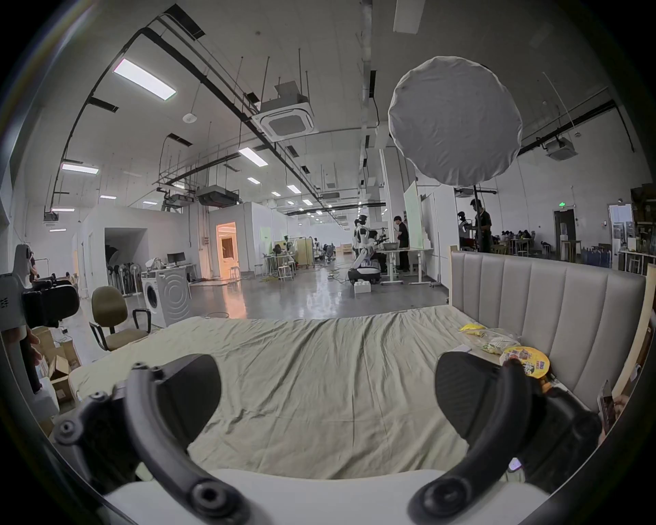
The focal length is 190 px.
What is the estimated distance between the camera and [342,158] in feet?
23.999

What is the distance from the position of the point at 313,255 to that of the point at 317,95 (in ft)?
18.315

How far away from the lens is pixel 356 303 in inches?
120.90

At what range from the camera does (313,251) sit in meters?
7.592

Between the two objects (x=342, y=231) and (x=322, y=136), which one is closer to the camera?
(x=322, y=136)

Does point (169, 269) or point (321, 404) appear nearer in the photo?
point (321, 404)

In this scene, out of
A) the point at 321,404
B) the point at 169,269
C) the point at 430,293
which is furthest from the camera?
the point at 430,293

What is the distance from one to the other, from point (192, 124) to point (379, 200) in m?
7.221

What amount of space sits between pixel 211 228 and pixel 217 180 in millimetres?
2022

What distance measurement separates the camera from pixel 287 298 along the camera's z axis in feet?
12.456

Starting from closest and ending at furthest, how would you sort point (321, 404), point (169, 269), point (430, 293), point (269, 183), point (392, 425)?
point (392, 425) → point (321, 404) → point (169, 269) → point (430, 293) → point (269, 183)

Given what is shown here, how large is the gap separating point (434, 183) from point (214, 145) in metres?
7.974

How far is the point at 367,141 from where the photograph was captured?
238.50 inches

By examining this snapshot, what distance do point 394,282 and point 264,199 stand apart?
668.0 cm

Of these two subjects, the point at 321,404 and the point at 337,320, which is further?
the point at 337,320

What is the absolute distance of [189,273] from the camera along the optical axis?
6.354 meters

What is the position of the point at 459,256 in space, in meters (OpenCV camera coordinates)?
(0.742, -0.035, 0.942)

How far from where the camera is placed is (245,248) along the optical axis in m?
7.067

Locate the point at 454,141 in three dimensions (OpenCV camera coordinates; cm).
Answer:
(73.7, -70.6, 82.4)

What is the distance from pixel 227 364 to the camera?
66.2 cm

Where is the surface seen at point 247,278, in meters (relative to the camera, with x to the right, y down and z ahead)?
(-2.935, 0.560, 6.692)

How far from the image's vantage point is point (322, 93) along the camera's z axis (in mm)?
3989

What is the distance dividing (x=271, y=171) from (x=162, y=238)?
5099mm
